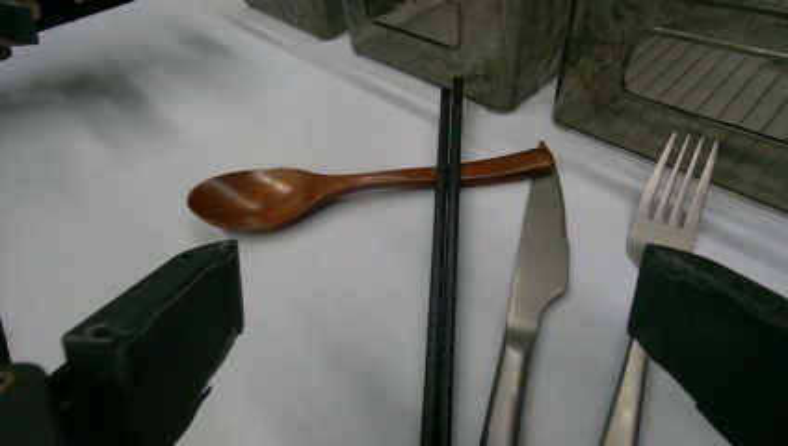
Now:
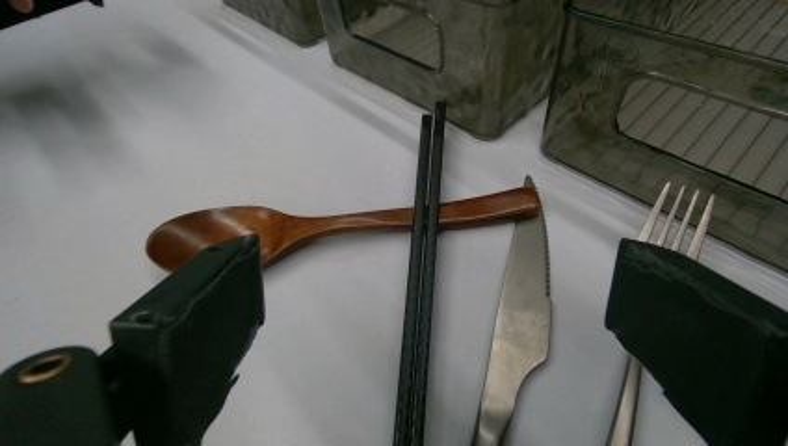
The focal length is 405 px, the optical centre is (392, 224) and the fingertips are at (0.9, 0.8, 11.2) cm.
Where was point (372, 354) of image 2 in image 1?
[402, 291]
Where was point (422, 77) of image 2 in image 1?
[440, 58]
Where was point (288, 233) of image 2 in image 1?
[320, 188]
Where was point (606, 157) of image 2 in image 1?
[616, 120]
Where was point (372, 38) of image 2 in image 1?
[393, 24]
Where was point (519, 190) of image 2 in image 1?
[534, 151]
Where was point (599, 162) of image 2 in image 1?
[609, 126]
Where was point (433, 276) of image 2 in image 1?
[456, 228]
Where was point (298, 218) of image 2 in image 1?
[328, 176]
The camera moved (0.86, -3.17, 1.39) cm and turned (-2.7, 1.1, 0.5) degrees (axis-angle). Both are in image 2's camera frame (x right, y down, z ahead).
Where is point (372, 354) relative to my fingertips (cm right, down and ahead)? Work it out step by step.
Match in image 1: (402, 291)
Lens distortion: small
Without the rotation = (402, 291) rotated by (2.7, -1.1, -0.5) degrees = (395, 271)
Disparity in y = 271 - 354 = -83 px
Pixels from centre = 271 - 224 = 47 px
Depth = (focal length · move down - pixels from centre · move ahead) / disparity = (405 · (-3.17) - 47 · 1.39) / (-83) = (-1283.85 - 65.33) / (-83) = -1349.18 / (-83) = 16.3 cm
Right of the camera = (x - centre x) · depth / focal length = (372 - 392) · 16.3 / 405 = -0.8 cm
Down from the camera = (y - centre y) · depth / focal length = (354 - 224) · 16.3 / 405 = 5.2 cm
From the fingertips = (right, down, depth) - fingertips = (-0.8, 5.2, 16.3) - (0.9, 0.8, 11.2) = (-1.7, 4.4, 5.1) cm
Would closing now pinch that exact spot? no
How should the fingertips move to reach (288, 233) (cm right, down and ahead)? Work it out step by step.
Match in image 1: (320, 188)
Lens distortion: small
Without the rotation = (320, 188) rotated by (2.7, -1.1, -0.5) degrees = (311, 169)
Disparity in y = 169 - 233 = -64 px
Pixels from centre = 169 - 224 = -55 px
Depth = (focal length · move down - pixels from centre · move ahead) / disparity = (405 · (-3.17) - (-55) · 1.39) / (-64) = (-1283.85 - (-76.45)) / (-64) = -1207.4 / (-64) = 18.9 cm
Right of the camera = (x - centre x) · depth / focal length = (288 - 392) · 18.9 / 405 = -4.9 cm
Down from the camera = (y - centre y) · depth / focal length = (233 - 224) · 18.9 / 405 = 0.4 cm
From the fingertips = (right, down, depth) - fingertips = (-4.9, 0.4, 18.9) - (0.9, 0.8, 11.2) = (-5.8, -0.4, 7.7) cm
Would closing now pinch that exact spot? no
